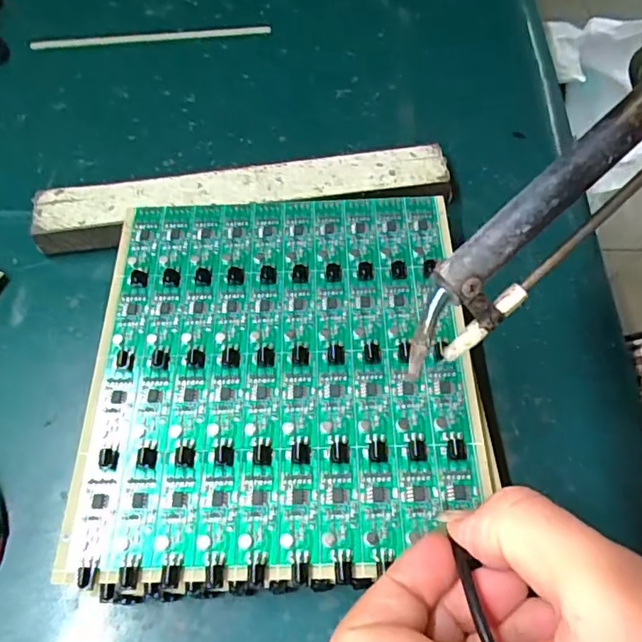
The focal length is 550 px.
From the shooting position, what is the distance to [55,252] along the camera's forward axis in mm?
263

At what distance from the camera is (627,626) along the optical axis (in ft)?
0.385

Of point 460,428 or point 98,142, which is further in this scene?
point 98,142

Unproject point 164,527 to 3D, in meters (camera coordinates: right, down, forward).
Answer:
(-0.051, 0.068, 0.180)

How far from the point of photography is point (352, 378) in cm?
20.4

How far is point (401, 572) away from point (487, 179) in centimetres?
20.4

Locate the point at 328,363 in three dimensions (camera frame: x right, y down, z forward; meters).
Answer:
(0.003, 0.016, 0.207)

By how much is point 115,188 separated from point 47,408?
10.7cm

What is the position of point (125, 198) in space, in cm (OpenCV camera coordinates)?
(-9.2, -5.8, 25.8)

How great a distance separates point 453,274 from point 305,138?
177 mm

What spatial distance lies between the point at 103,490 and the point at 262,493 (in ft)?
0.178

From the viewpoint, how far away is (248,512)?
182 millimetres

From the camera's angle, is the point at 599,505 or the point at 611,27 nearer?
the point at 599,505

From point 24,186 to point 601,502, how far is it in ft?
1.011

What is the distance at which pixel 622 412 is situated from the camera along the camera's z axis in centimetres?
22.6

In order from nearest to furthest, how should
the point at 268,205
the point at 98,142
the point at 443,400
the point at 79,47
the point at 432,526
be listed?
the point at 432,526 < the point at 443,400 < the point at 268,205 < the point at 98,142 < the point at 79,47

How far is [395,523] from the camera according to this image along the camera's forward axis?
7.03 inches

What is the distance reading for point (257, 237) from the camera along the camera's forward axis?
0.780 feet

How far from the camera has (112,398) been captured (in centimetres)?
20.3

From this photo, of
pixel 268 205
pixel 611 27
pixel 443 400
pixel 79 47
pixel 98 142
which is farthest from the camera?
pixel 611 27

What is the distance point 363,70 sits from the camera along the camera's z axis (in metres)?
0.327

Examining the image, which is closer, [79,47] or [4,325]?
[4,325]

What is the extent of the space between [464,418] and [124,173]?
0.216 metres
